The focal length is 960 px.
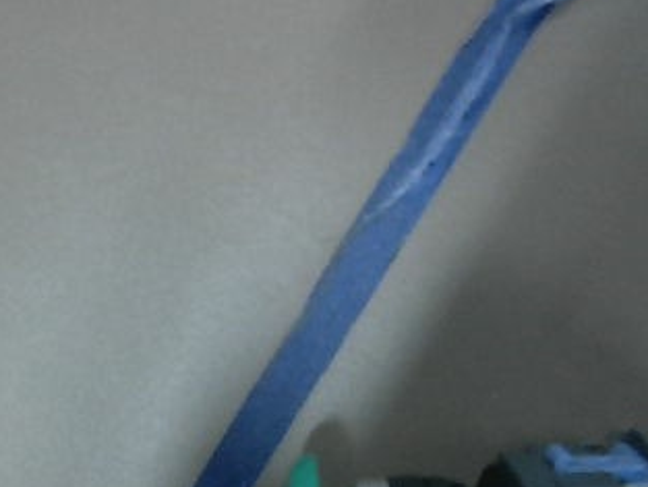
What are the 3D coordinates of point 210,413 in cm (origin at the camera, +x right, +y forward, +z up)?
(-2.7, 22.7, -4.1)

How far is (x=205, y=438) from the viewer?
0.745ft

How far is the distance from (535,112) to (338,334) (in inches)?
2.69

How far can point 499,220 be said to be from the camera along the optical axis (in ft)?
0.75

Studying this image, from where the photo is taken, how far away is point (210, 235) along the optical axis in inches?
8.98

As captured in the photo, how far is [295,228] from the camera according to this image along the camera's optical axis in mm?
228

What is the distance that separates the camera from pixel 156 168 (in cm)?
22.8

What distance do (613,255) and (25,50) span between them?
146 mm

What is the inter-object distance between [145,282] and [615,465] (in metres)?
0.11

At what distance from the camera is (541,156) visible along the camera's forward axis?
0.23 metres

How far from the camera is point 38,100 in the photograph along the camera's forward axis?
228mm

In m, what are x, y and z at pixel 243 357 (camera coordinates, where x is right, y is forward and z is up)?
(-0.019, 0.227, -0.027)

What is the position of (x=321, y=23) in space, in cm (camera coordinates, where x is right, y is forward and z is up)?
(-0.1, 22.9, 5.1)

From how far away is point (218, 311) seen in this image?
0.23m

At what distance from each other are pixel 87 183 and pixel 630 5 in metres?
0.13

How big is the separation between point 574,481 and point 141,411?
10.5 cm

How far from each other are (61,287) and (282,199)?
2.25 inches

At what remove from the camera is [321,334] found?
0.747ft
